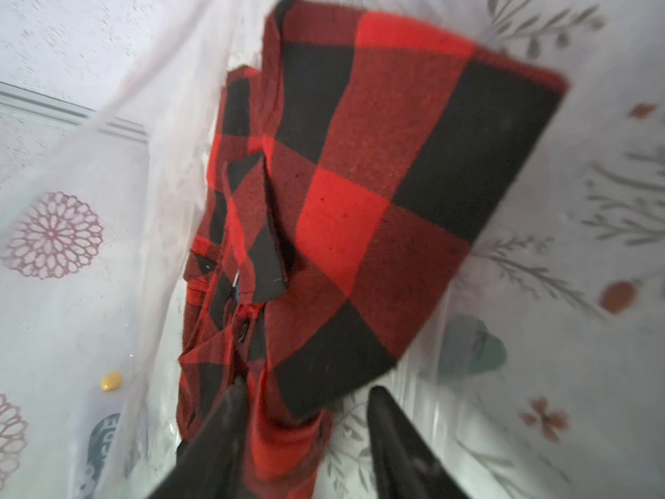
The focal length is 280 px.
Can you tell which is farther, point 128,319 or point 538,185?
point 128,319

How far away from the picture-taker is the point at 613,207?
0.082 m

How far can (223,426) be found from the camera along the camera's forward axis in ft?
0.224

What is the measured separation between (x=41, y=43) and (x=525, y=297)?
0.688 metres

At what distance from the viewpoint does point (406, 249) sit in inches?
3.33

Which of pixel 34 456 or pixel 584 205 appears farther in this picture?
pixel 34 456

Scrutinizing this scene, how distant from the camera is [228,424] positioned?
0.070m

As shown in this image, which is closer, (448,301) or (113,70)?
(448,301)

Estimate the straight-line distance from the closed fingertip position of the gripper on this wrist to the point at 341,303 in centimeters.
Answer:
3.4

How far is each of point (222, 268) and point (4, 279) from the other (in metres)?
0.603

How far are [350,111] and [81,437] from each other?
631mm

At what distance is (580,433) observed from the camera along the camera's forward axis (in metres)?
0.084

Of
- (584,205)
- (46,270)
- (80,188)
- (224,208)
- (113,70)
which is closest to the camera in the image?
(584,205)

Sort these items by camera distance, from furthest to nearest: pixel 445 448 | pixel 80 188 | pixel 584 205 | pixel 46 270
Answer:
pixel 80 188 > pixel 46 270 > pixel 445 448 > pixel 584 205

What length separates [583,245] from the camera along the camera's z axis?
0.086m

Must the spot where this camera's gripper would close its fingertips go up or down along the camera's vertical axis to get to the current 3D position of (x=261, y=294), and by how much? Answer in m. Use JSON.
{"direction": "up", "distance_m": 0.030}

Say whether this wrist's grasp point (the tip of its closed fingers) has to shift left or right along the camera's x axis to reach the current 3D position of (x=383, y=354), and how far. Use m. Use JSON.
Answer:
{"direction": "right", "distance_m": 0.024}

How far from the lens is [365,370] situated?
0.093 metres

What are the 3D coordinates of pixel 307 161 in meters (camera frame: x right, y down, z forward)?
(-0.010, -0.032, 0.107)

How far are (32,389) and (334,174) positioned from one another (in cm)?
74.4

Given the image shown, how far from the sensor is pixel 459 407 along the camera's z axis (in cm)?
10.7

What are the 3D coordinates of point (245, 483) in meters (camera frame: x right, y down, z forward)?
(-0.025, 0.063, 0.080)

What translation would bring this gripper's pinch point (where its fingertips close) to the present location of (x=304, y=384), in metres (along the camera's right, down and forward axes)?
(-0.002, -0.005, 0.003)

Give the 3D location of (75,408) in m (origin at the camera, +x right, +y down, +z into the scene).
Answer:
(-0.448, 0.259, 0.448)

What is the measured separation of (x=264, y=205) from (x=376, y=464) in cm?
10.0

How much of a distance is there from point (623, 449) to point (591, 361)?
0.064ft

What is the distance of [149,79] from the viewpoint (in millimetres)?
489
